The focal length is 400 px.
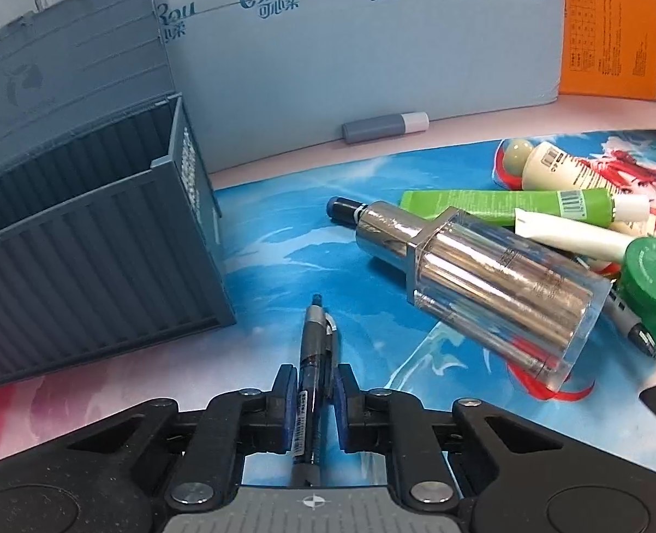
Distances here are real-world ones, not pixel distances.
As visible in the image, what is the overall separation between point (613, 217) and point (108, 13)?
1.071 feet

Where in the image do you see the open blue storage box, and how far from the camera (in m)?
[70, 264], 0.154 m

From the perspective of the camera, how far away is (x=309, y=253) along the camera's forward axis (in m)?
0.237

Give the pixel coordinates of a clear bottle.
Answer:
(489,280)

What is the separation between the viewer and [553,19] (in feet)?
1.023

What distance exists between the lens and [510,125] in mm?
341

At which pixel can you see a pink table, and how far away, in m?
(516, 124), 0.341 m

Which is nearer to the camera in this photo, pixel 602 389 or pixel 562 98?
pixel 602 389

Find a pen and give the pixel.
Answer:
(312,379)

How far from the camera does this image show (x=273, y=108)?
1.029 ft

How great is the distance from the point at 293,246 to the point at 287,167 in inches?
4.18

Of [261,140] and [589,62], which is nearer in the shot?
[261,140]

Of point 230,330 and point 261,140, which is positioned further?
point 261,140

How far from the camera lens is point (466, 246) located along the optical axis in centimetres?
17.4

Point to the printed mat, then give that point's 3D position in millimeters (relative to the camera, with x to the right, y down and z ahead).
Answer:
(270, 253), at (-34, -8, 242)

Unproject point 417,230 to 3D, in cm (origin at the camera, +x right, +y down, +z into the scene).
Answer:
(4.2, -1.7, 18.9)

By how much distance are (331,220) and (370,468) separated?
0.159 metres

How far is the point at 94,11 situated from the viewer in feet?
0.636

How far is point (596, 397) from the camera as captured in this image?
14.2 centimetres

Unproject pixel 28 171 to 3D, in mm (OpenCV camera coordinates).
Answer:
(-199, -65, 214)

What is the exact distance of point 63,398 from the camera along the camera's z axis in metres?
0.176

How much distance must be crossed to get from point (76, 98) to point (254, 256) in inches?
6.21
